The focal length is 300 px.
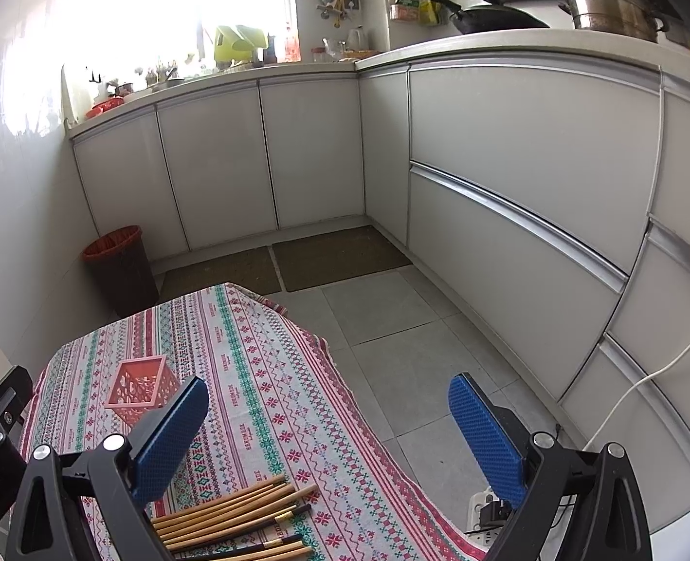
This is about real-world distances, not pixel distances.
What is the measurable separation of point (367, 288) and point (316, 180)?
527 mm

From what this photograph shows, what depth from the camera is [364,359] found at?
0.774 meters

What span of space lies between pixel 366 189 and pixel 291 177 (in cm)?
34.0

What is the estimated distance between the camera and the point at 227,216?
46.27 inches

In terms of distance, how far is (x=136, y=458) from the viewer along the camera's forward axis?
0.056 metres

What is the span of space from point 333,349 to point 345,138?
868 mm

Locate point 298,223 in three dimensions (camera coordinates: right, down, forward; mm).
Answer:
(-206, -257, 1314)

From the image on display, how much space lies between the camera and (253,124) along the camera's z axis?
1013 mm

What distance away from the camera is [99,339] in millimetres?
466

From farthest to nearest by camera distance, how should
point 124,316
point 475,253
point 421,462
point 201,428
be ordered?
1. point 124,316
2. point 475,253
3. point 421,462
4. point 201,428

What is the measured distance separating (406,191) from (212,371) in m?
0.830

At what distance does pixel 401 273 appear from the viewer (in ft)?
3.638

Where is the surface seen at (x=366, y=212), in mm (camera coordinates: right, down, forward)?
(101, -319, 1386)

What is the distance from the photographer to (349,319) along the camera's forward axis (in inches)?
35.84

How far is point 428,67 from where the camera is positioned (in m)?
0.644

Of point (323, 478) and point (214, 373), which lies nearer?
point (323, 478)

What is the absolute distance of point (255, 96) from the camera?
956 mm

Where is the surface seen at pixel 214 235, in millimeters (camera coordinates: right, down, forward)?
(-561, -200, 1199)

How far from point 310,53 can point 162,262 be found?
1.371 meters

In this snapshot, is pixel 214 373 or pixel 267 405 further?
pixel 214 373

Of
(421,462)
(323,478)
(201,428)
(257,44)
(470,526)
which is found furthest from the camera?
(257,44)

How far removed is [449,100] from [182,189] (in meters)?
1.008

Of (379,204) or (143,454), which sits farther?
(379,204)
